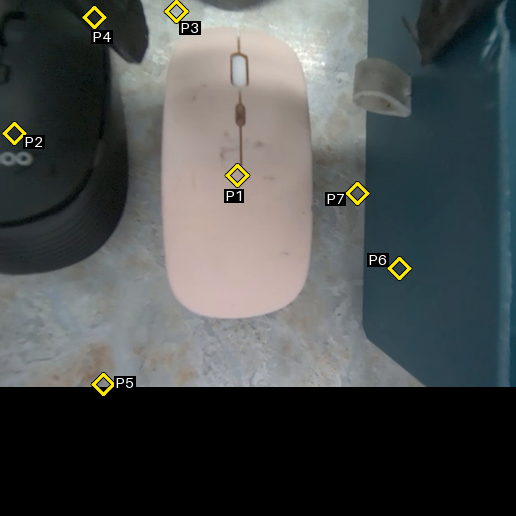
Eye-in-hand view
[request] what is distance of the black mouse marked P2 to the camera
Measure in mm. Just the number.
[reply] 93
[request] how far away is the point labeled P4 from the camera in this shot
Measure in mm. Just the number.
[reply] 76
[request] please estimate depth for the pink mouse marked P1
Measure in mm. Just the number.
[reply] 105
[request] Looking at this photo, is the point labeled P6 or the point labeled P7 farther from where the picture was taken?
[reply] point labeled P7
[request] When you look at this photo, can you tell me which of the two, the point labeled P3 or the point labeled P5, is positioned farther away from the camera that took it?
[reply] point labeled P3
